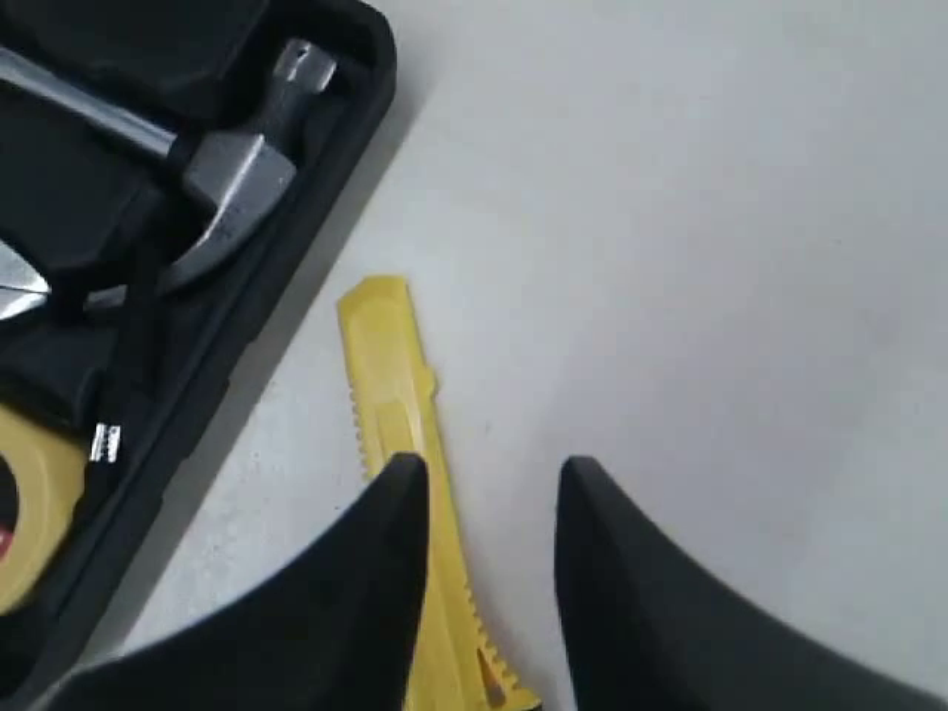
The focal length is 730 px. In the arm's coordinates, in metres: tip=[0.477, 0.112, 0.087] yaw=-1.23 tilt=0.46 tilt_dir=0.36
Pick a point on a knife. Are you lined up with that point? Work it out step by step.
Knife: pixel (397, 391)
Spot straight below the gripper: (474, 474)
Gap right in the picture ≈ -0.023 m
Gap up in the picture ≈ 0.024 m
Picture right, in the arm's axes = (cos(yaw), sin(yaw)) = (cos(-1.23), sin(-1.23)) = (0.334, -0.942)
Picture up, in the arm's axes = (-sin(yaw), cos(yaw)) = (0.942, 0.334)
Move = gap right · picture right + gap up · picture up = -0.023 · (0.334, -0.942) + 0.024 · (0.942, 0.334) = (0.015, 0.030) m
Target = tip + move = (0.477, 0.112) + (0.015, 0.030) = (0.492, 0.142) m
Length of the move = √(0.015² + 0.030²) = 0.034 m
Lined up (within 0.02 m)? 0.034 ≥ 0.02, so no
